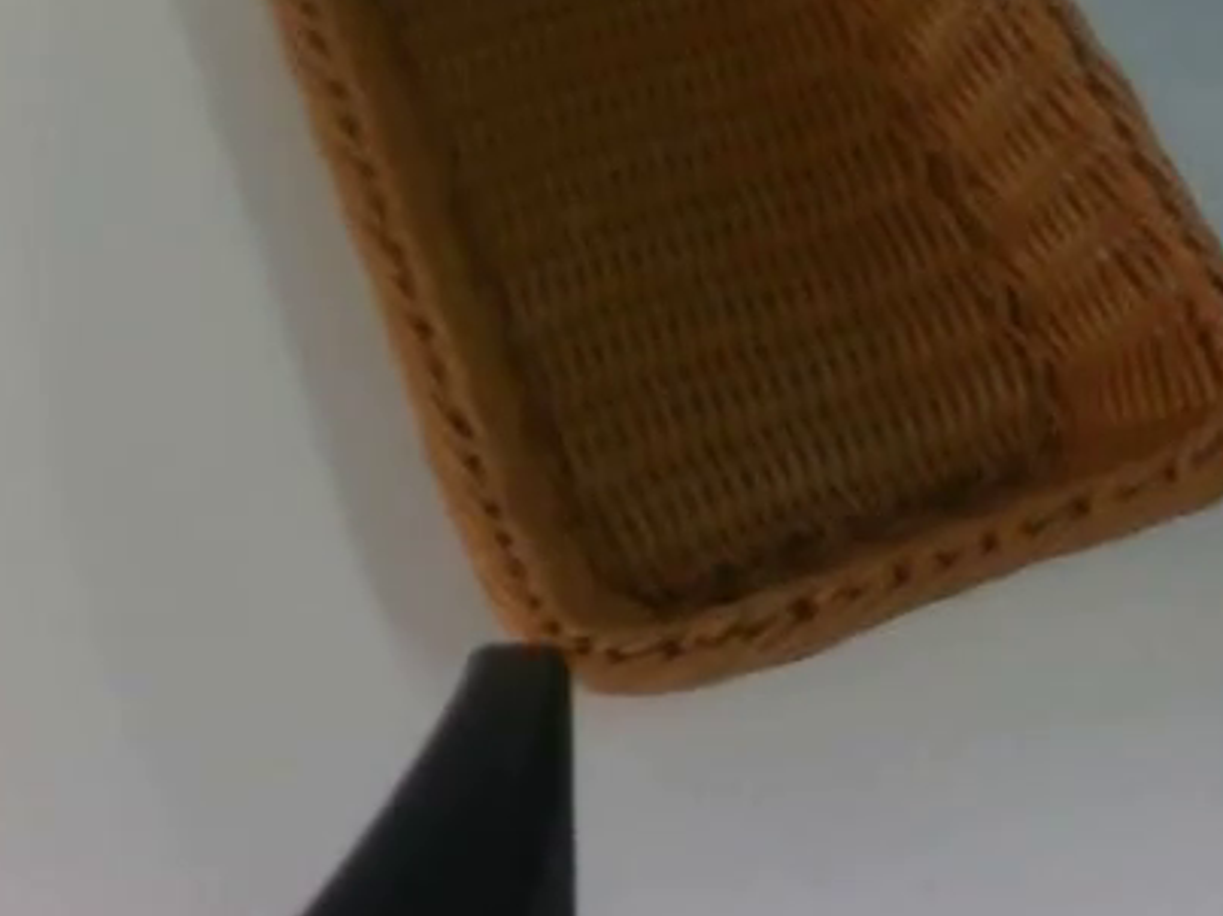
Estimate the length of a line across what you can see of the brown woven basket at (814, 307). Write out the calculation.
Physical size ~ 19.5 cm
Edge pixels: (365, 252), (1069, 4)
Apparent size = sqrt((1069 - 365)**2 + (252 - 4)**2) = 746 px
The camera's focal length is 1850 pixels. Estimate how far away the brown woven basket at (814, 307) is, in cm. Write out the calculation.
Distance = focal length * physical size / apparent size = 1850 * 19.5 / 746 = 48.4 cm
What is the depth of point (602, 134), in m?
0.523
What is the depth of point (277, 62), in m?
0.541
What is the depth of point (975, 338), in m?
0.498
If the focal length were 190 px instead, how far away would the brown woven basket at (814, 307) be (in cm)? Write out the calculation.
Distance = focal length * physical size / apparent size = 190 * 19.5 / 746 = 5.0 cm
